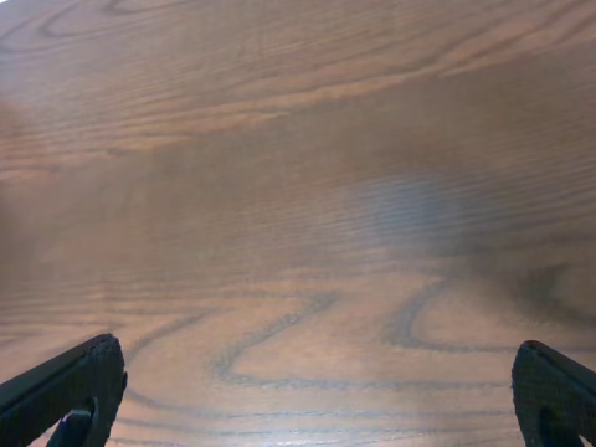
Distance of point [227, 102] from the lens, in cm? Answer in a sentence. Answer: The distance between the lens and point [227, 102] is 41.4 centimetres.
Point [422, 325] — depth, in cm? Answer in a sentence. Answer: In camera coordinates, point [422, 325] has a depth of 28.0 centimetres.
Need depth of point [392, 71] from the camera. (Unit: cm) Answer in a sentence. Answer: The distance between the lens and point [392, 71] is 36.5 centimetres.
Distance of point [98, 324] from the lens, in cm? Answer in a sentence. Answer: The camera depth at point [98, 324] is 36.5 centimetres.
